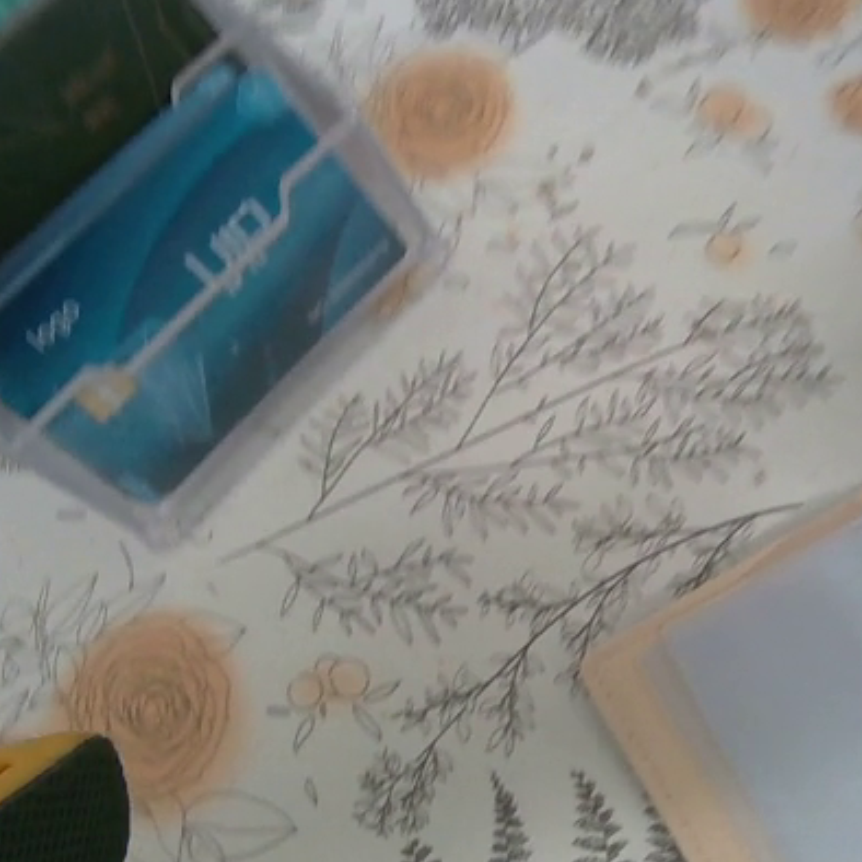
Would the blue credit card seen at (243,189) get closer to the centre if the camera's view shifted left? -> yes
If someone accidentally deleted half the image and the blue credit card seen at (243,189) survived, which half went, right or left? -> right
